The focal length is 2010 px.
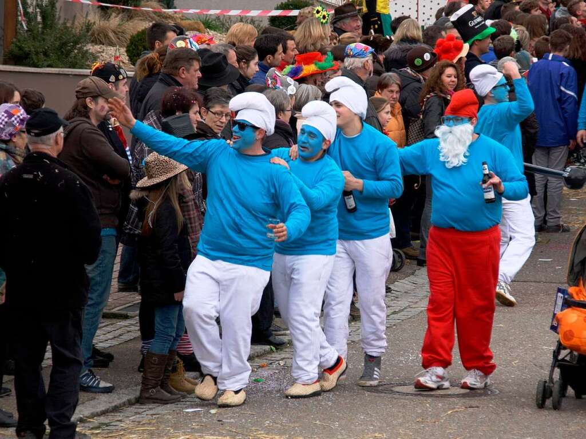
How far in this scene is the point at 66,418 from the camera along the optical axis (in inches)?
433

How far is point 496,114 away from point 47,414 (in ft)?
28.6

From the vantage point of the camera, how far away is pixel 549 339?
16.7m

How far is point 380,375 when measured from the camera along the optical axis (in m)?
14.8

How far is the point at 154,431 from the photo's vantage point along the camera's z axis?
12.1 m

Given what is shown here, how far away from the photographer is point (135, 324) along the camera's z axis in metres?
17.4

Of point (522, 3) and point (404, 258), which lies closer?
point (404, 258)

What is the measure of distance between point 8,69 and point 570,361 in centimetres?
1563

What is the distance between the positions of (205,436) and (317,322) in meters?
1.99

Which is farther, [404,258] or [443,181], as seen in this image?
[404,258]

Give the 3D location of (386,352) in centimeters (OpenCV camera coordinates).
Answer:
(75, 107, 1612)

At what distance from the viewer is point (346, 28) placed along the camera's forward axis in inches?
1128

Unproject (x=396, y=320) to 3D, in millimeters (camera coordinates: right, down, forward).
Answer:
(952, 923, 18375)

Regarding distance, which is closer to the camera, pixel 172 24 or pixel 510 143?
pixel 510 143

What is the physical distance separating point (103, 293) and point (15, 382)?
2.85 metres

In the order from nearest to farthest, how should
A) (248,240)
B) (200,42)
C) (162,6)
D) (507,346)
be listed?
(248,240)
(507,346)
(200,42)
(162,6)

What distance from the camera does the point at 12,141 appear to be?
13.0 meters

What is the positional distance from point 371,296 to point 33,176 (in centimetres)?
387

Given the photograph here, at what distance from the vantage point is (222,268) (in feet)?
42.1

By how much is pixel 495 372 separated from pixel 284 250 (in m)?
2.18

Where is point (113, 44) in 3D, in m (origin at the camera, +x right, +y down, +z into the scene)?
(-3.49, -3.41, 39.00)

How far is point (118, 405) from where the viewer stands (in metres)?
13.1

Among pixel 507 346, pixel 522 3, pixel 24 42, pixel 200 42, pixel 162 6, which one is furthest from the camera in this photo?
pixel 162 6
